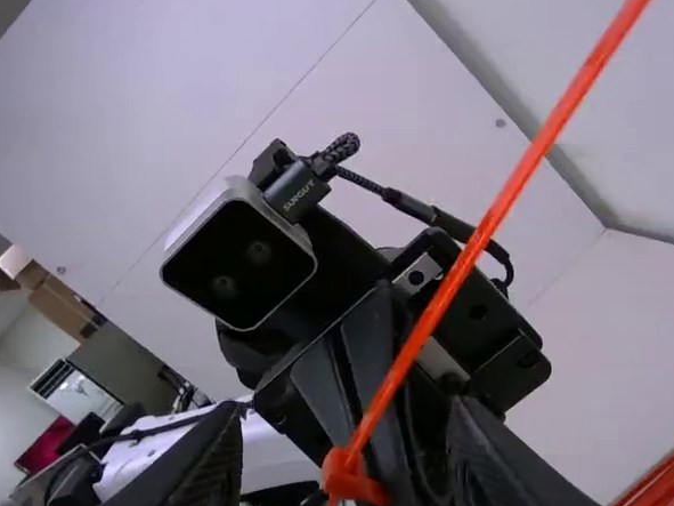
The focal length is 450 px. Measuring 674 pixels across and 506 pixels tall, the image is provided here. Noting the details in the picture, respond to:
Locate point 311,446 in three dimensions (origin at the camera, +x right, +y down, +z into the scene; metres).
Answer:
(-0.010, 0.075, 0.174)

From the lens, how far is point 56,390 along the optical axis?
16.257 ft

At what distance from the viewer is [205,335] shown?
84.2 cm

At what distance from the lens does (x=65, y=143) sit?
75.6 centimetres

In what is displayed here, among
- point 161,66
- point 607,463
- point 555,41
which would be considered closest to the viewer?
point 607,463

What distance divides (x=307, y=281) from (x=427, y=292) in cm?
4.7

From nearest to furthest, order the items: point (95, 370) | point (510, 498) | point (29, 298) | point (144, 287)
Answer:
point (510, 498) → point (144, 287) → point (95, 370) → point (29, 298)

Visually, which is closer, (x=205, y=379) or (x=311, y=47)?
(x=311, y=47)

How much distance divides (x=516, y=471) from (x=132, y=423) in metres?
0.357

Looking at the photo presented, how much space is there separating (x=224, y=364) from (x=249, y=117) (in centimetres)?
45.9

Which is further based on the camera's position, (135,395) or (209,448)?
(135,395)

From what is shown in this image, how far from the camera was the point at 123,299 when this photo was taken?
32.29 inches

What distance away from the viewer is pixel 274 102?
76.5cm

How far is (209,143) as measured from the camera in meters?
0.771

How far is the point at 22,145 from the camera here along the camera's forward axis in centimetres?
75.4

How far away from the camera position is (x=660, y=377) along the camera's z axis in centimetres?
56.1

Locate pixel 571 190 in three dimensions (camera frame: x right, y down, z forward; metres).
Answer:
(0.446, -0.119, 0.836)

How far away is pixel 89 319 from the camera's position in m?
2.630

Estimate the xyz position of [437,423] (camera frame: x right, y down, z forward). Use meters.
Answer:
(0.034, 0.057, 0.148)

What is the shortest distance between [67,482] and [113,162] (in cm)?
59.7

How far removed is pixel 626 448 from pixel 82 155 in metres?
0.912

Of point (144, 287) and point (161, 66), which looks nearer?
point (161, 66)

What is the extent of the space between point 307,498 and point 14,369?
5.436 m
